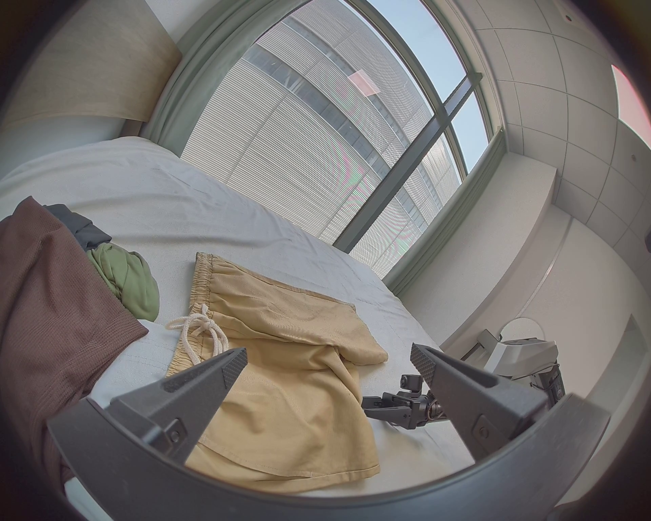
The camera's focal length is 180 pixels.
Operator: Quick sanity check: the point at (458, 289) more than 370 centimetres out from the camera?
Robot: No
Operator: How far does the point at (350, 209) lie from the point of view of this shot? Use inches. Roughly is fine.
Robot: Approximately 57 inches
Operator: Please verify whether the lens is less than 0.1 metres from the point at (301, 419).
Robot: No
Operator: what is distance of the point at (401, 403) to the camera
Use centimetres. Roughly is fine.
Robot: Approximately 23 centimetres
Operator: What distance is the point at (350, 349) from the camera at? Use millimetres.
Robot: Approximately 308 millimetres
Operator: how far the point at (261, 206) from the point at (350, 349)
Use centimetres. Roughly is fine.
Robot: Approximately 91 centimetres
